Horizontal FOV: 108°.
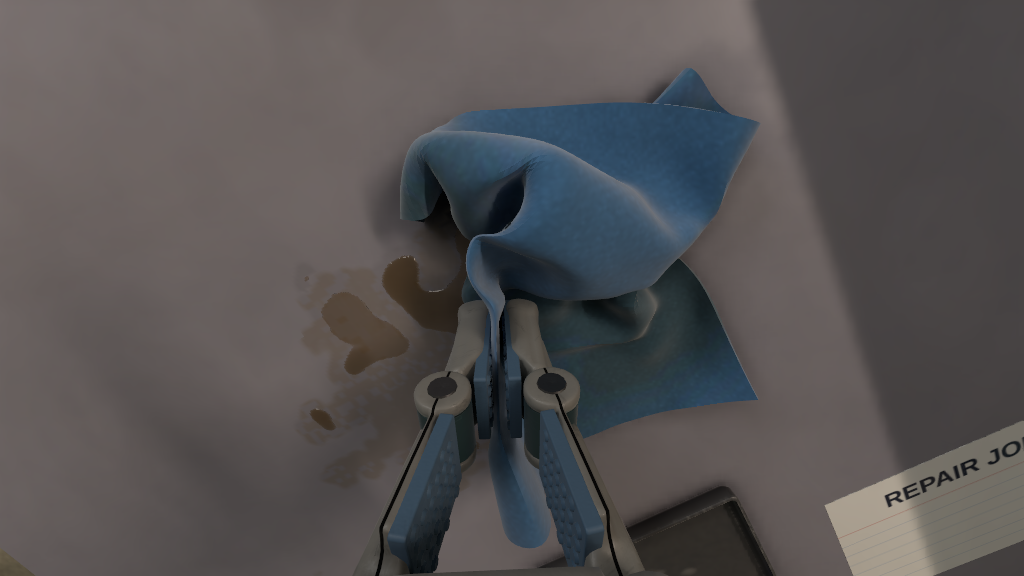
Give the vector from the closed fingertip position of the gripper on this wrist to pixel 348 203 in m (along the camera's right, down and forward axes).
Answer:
(-0.055, -0.053, 0.003)

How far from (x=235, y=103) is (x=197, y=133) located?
1.8 cm

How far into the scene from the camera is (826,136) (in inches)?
5.35

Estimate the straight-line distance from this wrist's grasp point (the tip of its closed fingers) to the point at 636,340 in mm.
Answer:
58

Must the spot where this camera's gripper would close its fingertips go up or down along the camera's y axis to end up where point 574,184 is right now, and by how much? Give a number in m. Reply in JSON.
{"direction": "up", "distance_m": 0.049}

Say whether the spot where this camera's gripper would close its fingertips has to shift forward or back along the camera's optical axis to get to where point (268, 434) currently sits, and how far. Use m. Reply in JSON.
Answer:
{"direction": "forward", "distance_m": 0.030}

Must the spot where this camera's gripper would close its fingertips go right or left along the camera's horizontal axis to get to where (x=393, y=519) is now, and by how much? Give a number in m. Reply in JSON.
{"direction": "left", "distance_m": 0.017}

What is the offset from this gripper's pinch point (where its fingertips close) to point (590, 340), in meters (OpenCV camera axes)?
(0.036, -0.001, 0.014)

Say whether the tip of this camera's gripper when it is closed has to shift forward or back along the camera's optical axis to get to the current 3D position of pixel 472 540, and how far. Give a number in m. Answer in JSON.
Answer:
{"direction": "forward", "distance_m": 0.049}

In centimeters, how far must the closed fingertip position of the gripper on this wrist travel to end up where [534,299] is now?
2.4

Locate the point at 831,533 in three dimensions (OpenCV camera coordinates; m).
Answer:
(0.160, 0.123, 0.188)

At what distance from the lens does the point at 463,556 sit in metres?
0.187

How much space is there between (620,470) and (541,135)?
0.491 ft

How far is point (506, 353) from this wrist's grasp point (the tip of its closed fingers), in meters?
0.021

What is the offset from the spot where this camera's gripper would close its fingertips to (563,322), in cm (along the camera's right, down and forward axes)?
(2.5, -0.8, 1.5)

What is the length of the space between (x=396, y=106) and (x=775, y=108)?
0.133 metres

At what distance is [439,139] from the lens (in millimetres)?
104

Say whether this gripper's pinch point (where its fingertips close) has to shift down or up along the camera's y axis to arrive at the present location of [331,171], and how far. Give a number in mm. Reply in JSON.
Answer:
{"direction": "up", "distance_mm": 63}

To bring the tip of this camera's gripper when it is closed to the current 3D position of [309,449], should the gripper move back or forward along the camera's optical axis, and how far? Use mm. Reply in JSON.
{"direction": "forward", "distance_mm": 32}

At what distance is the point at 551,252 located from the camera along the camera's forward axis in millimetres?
107
